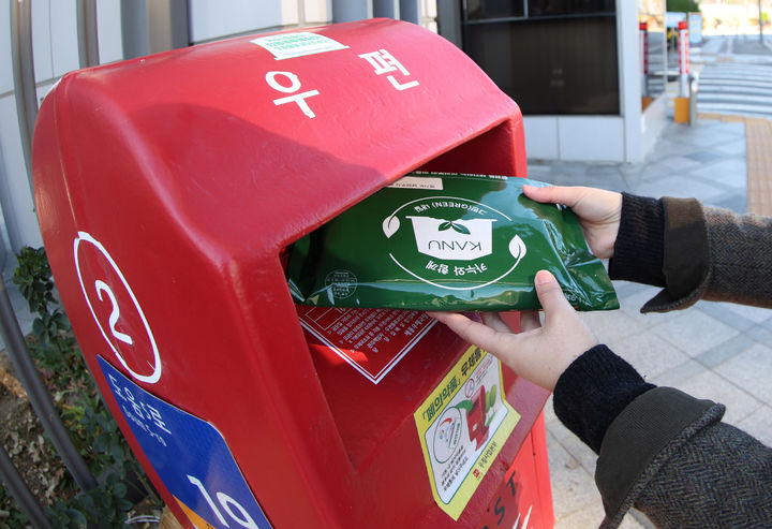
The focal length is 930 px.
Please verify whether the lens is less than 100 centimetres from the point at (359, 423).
Yes.
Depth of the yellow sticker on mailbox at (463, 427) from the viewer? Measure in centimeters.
97.2 centimetres.
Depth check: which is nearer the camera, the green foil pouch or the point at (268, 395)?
The point at (268, 395).
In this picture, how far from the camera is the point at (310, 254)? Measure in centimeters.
93.3 centimetres.
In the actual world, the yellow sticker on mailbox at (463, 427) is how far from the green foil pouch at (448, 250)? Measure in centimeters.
20.0 centimetres.
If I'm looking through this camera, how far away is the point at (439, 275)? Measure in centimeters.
87.5 centimetres.
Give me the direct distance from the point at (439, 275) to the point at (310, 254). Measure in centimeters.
13.9 centimetres.
